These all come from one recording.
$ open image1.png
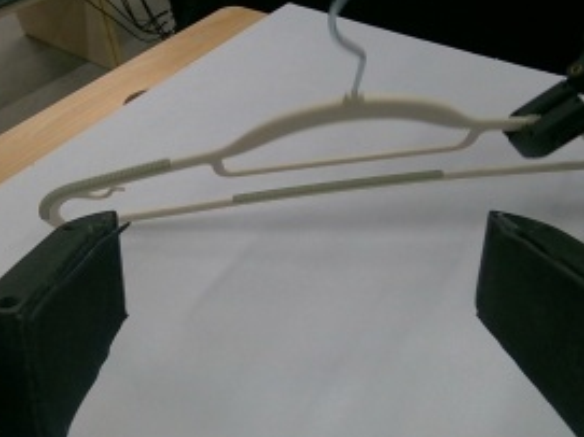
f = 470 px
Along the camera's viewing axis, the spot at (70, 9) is 1.538 m out.
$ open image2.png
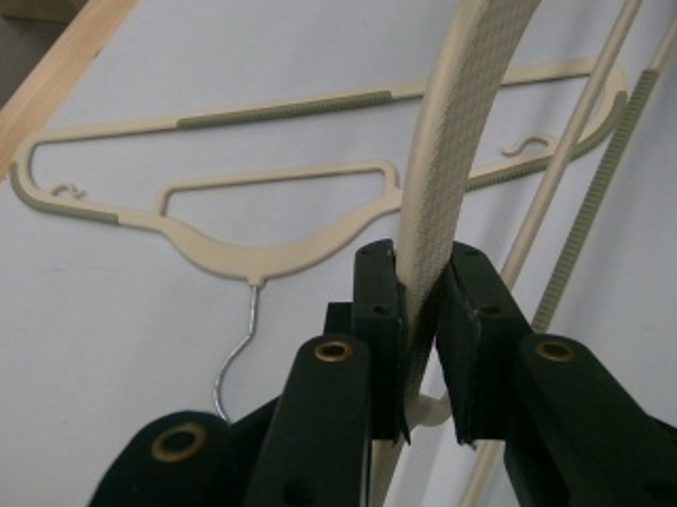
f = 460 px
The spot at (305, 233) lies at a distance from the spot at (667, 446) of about 0.219 m.
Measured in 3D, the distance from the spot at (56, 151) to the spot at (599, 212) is 0.363 m.
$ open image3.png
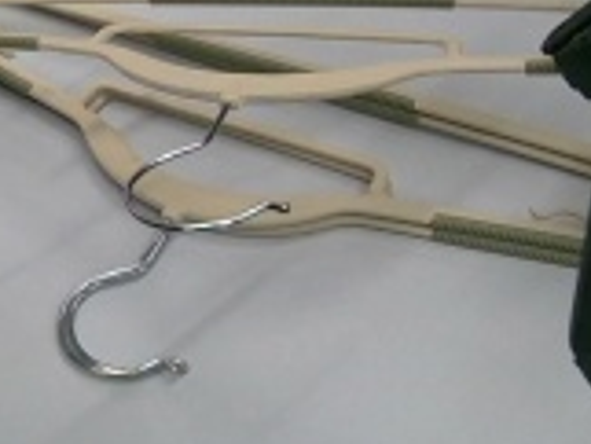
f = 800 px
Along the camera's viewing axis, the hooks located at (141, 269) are 0.317 m out.
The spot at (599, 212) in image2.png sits 0.220 m from the camera.
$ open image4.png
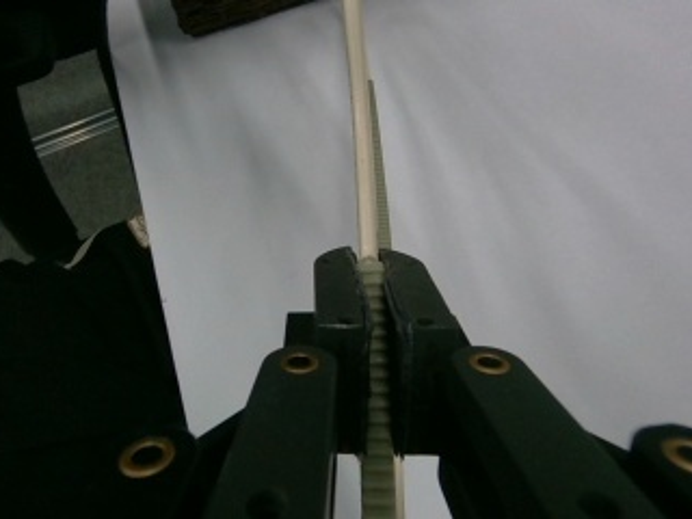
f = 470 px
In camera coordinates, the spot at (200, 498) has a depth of 0.055 m.
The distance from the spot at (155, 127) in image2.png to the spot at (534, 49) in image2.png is 0.254 m.
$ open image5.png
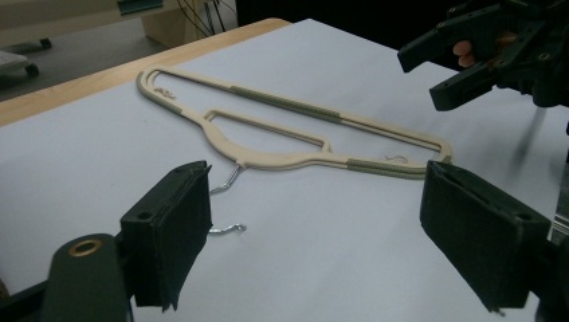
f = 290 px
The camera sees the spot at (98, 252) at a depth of 0.062 m.
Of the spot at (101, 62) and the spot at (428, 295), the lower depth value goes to the spot at (428, 295).
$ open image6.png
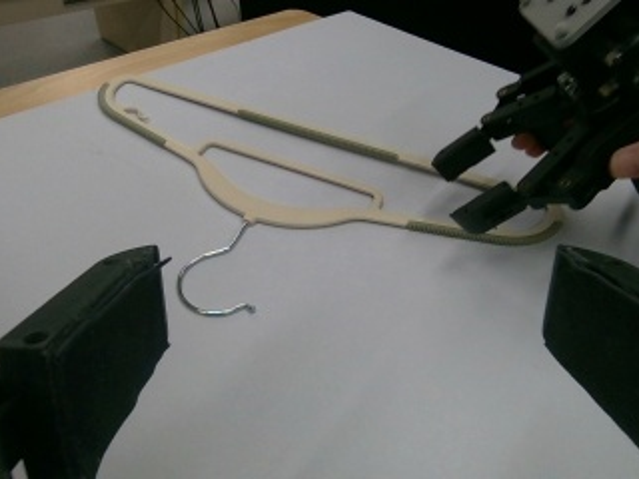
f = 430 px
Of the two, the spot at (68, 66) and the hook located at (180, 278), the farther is the spot at (68, 66).
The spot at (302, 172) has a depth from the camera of 0.337 m.
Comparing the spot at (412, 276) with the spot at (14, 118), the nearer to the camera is the spot at (412, 276).
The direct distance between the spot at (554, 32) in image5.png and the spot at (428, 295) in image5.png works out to 0.209 m.
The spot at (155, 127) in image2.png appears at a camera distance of 0.323 m.
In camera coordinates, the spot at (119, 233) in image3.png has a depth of 0.331 m.
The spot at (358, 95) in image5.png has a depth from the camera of 0.414 m.
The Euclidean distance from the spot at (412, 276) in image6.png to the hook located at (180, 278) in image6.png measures 0.142 m.
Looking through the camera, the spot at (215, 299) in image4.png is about 0.245 m away.
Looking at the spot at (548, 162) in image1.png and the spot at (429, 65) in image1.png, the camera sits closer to the spot at (548, 162) in image1.png.
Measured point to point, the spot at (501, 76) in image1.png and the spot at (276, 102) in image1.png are 0.231 m apart.
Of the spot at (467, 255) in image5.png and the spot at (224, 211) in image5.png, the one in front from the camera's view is the spot at (467, 255) in image5.png.
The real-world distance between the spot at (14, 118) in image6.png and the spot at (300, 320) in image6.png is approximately 0.303 m.
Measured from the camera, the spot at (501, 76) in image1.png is 0.489 m away.
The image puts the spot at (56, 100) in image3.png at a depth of 0.375 m.
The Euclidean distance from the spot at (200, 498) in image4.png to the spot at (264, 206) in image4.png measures 0.230 m.
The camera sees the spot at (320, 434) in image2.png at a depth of 0.056 m.
